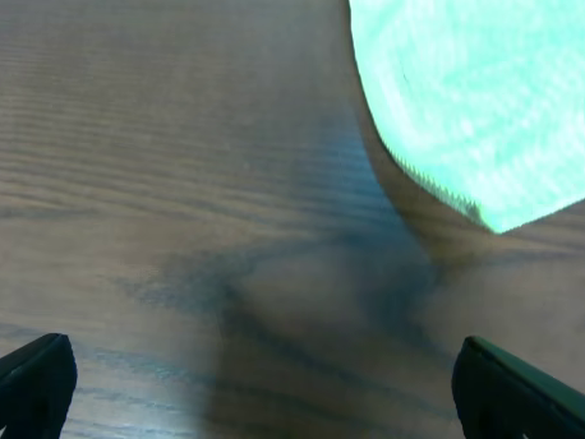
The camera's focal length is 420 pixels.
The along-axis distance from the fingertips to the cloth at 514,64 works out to 18.5 cm.
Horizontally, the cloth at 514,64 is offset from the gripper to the right.
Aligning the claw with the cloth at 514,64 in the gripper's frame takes 15.0 cm right and 4.3 cm up.
